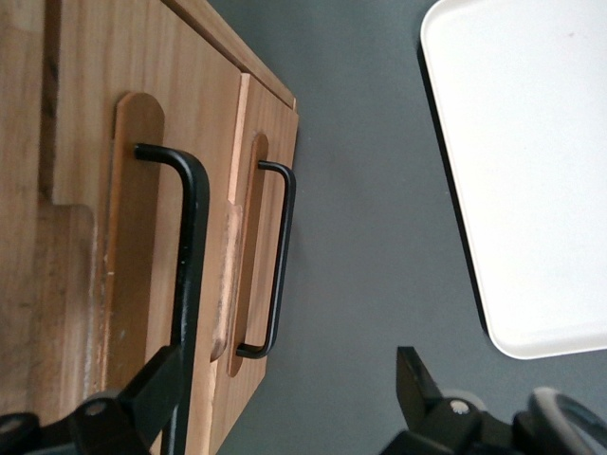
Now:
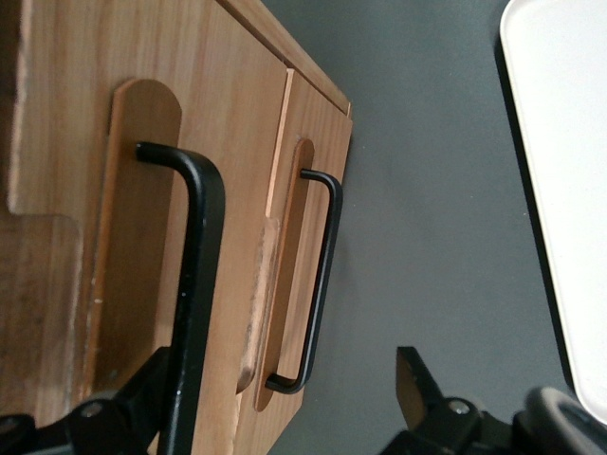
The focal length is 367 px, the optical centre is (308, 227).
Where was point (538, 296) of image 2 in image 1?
[459, 260]
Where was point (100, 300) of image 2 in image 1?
[112, 273]
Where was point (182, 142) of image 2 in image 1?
[165, 142]
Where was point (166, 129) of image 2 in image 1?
[154, 132]
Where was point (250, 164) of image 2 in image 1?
[216, 158]
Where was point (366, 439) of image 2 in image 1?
[325, 398]
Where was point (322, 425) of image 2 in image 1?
[286, 391]
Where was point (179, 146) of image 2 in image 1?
[164, 145]
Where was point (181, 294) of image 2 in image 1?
[181, 262]
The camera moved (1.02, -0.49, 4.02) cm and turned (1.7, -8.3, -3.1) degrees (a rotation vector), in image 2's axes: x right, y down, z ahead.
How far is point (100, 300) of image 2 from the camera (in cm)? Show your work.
Match in image 1: (112, 273)
Lens distortion: small
Without the rotation = (112, 273) rotated by (-1.7, 8.3, 3.1) degrees = (173, 272)
Parallax in x = 173 − 100 = 73 px
Pixels from centre = 173 − 308 = -135 px
Depth = (focal length × move right − pixels from centre × move ahead) / parallax = (367 × 1.02 − (-135) × 4.02) / 73 = (374.34 − (-542.7)) / 73 = 917.04 / 73 = 12.6 cm
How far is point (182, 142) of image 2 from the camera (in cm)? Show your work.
Match in image 1: (165, 142)
Lens distortion: small
Without the rotation = (165, 142) rotated by (-1.7, 8.3, 3.1) degrees = (228, 151)
Parallax in x = 228 − 182 = 46 px
Pixels from centre = 228 − 308 = -80 px
Depth = (focal length × move right − pixels from centre × move ahead) / parallax = (367 × 1.02 − (-80) × 4.02) / 46 = (374.34 − (-321.6)) / 46 = 695.94 / 46 = 15.1 cm
